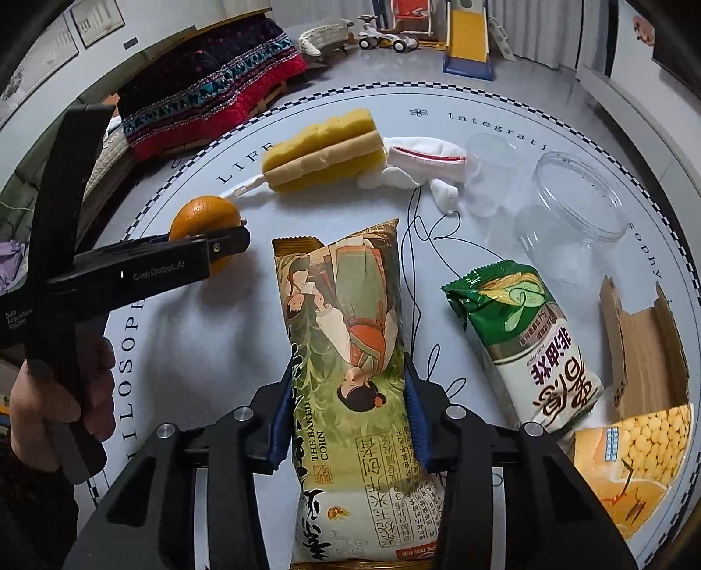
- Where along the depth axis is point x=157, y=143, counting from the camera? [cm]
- Depth: 110.6 centimetres.
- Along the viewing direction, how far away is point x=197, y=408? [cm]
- The camera is 15.8 centimetres from point x=197, y=408.
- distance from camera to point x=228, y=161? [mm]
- Around 293 millimetres.
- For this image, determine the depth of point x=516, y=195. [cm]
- Estimated at 19.8 centimetres.
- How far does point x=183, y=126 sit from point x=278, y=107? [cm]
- That's roughly 117.9 centimetres.
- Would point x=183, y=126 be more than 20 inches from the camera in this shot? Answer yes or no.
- yes
